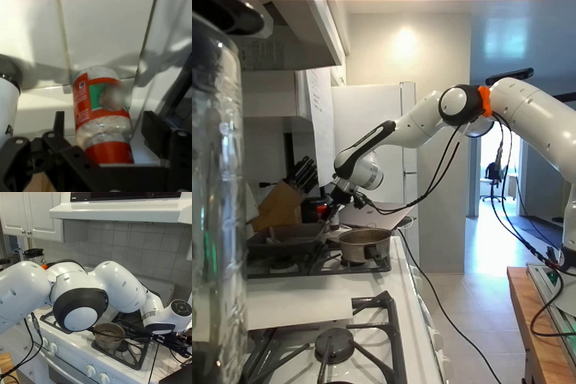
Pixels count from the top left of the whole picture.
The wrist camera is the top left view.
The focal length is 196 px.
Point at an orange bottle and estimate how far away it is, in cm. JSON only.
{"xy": [101, 120], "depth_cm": 13.7}
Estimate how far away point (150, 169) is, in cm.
9.3
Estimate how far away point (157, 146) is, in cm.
13.9
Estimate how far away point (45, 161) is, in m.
0.118
